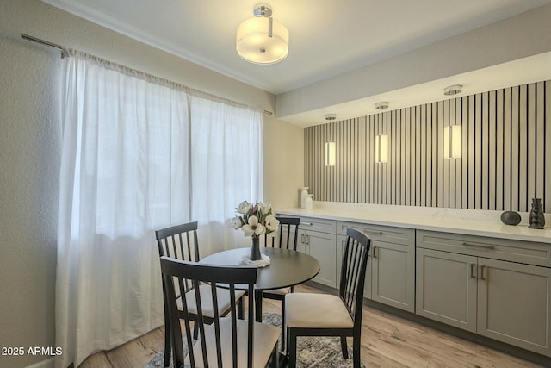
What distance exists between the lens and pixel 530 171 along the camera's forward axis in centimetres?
228

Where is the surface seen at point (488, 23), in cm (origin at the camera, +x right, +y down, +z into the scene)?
(165, -124, 195)

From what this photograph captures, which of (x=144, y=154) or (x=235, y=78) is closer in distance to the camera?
(x=144, y=154)

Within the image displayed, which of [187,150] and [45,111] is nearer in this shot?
[45,111]

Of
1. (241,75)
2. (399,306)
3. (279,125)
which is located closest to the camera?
(399,306)

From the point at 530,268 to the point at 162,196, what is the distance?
2978 millimetres

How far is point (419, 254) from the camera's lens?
2.35 metres

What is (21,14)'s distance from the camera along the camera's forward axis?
5.33ft

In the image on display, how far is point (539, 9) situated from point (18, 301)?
13.2 feet

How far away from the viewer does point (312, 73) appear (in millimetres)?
2902

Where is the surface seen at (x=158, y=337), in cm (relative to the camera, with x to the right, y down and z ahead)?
(-100, 132, 216)

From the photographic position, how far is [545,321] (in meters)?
1.81

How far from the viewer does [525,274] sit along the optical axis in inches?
73.7

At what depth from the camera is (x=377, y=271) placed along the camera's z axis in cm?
262

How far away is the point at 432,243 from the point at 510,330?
0.78 m

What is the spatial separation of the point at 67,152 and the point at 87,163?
0.14 meters

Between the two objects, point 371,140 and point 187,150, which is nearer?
point 187,150

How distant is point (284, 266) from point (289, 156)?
89.4 inches

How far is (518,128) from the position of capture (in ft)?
7.69

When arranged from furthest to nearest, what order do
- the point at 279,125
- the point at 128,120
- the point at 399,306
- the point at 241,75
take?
1. the point at 279,125
2. the point at 241,75
3. the point at 399,306
4. the point at 128,120

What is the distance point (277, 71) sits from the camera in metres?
2.84

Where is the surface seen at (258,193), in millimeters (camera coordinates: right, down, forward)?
(-214, 121, 3209)

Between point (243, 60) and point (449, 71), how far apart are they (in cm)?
190
